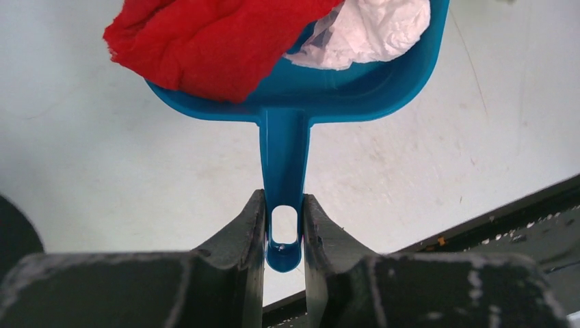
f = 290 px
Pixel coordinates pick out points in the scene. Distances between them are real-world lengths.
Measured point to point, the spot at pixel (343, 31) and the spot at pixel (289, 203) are 8 cm apart.
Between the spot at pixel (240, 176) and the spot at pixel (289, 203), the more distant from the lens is the spot at pixel (240, 176).
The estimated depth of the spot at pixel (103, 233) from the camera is 33 cm.
